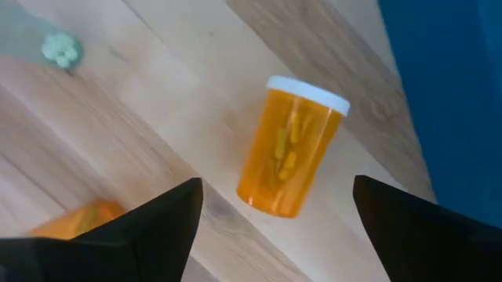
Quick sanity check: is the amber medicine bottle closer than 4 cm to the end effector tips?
Yes.
